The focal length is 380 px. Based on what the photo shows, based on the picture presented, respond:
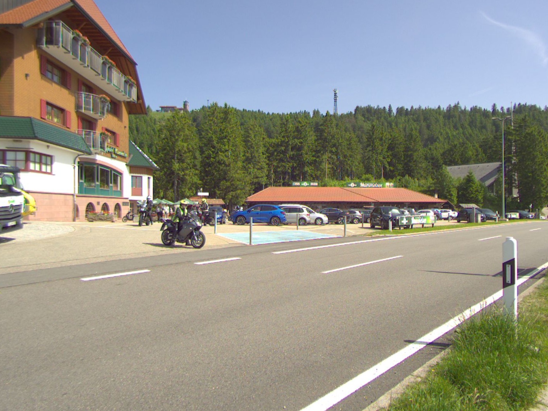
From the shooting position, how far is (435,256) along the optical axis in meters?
10.6

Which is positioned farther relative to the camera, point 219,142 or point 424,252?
point 219,142

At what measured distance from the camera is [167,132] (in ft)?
223

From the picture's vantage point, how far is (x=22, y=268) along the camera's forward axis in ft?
29.0

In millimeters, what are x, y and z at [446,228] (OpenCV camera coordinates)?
(10077, 1319, 22316)

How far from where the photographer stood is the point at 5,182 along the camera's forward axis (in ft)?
40.6

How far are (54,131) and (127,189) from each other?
17.3m

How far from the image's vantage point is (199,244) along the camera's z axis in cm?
1331

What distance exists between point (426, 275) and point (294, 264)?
2.95 m

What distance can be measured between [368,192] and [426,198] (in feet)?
41.7

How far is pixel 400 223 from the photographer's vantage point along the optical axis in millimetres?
25932

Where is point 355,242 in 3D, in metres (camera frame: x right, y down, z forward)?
(3.04, 1.32, 14.19)

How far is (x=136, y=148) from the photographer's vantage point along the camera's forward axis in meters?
43.2

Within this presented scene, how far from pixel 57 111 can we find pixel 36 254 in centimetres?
2185

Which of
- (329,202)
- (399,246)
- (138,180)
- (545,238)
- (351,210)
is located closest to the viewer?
(399,246)

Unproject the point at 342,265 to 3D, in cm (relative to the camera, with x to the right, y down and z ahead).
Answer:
(159, 136, 889)

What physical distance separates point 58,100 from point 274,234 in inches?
829

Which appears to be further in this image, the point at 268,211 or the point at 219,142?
the point at 219,142

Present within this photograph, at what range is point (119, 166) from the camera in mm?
39577

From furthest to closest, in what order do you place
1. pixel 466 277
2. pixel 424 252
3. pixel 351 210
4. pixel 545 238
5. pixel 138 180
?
pixel 138 180
pixel 351 210
pixel 545 238
pixel 424 252
pixel 466 277

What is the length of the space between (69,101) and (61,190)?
7.80 metres

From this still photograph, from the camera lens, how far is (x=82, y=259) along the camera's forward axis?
32.8 feet
